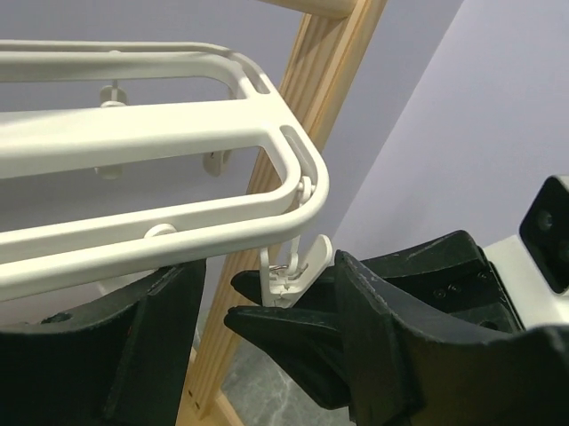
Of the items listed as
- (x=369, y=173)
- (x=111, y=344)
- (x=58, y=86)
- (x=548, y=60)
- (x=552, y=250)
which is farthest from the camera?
(x=369, y=173)

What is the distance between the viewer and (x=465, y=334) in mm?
64

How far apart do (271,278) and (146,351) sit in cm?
8.1

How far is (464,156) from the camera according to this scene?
623 millimetres

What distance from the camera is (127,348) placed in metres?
0.078

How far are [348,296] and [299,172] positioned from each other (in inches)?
1.98

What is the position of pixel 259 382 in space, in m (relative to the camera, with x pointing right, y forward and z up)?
(-0.041, 0.589, -0.284)

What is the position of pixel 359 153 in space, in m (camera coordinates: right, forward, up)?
(0.151, 0.688, 0.123)

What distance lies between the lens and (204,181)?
0.456 metres

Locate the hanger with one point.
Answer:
(179, 133)

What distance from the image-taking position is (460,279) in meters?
0.167

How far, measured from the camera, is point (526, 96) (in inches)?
21.35

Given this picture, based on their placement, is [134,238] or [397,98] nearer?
[134,238]

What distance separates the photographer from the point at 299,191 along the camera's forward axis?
135mm

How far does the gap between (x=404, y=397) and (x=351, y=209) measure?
766 mm

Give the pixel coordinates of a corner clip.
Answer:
[298,267]

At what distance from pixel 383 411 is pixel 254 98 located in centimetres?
13.4

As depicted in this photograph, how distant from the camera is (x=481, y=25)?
56.3cm

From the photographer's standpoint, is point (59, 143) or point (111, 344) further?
point (59, 143)
